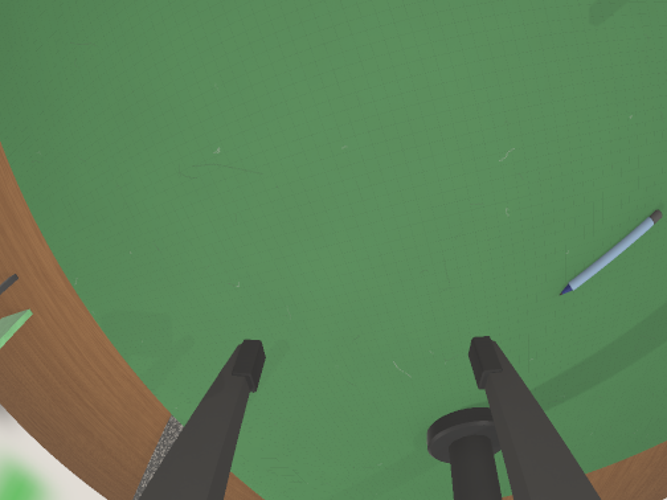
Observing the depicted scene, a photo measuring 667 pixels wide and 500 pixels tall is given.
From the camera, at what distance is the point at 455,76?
18.2 cm

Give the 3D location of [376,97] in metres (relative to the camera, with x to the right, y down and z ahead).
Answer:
(0.024, -0.088, 0.195)

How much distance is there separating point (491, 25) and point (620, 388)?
1.267 ft

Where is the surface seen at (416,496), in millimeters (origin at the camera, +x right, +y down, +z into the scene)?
(115, 363, 439)

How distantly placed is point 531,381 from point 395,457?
0.611ft

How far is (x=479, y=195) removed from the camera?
0.706ft

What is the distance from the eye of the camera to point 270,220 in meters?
0.242

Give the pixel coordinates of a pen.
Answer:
(613, 251)

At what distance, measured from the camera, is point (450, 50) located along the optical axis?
0.575ft

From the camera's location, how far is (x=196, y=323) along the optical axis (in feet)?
0.990

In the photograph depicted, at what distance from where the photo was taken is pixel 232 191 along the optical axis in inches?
9.26

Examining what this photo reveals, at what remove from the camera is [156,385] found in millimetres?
364

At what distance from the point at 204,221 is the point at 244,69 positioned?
0.110m

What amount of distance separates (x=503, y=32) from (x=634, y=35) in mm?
97

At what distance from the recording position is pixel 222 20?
180 mm

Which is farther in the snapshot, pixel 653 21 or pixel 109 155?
pixel 109 155

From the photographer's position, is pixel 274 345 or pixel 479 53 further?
pixel 274 345
